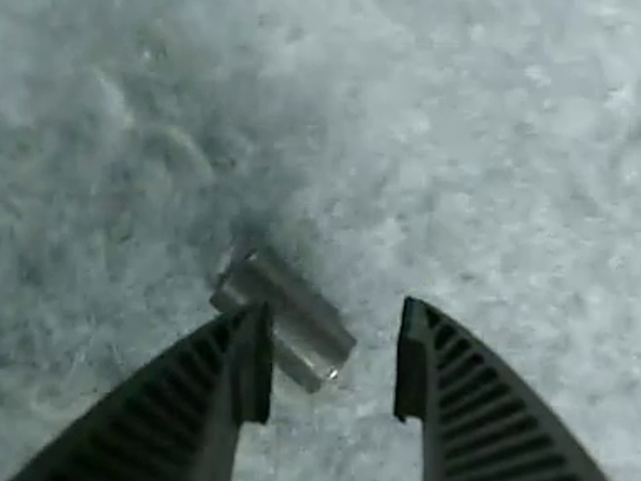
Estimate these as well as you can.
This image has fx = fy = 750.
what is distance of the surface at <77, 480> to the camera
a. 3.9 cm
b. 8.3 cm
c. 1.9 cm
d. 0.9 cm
b.
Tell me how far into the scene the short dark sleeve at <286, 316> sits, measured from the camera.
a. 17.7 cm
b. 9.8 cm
a.
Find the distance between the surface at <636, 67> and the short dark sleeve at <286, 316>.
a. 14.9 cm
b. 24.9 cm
a.
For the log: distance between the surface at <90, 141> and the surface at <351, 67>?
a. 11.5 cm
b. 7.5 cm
b.
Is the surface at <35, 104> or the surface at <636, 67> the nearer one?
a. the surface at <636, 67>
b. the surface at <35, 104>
b.
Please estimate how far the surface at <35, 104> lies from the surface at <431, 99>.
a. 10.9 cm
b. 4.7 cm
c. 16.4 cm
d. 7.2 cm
a.
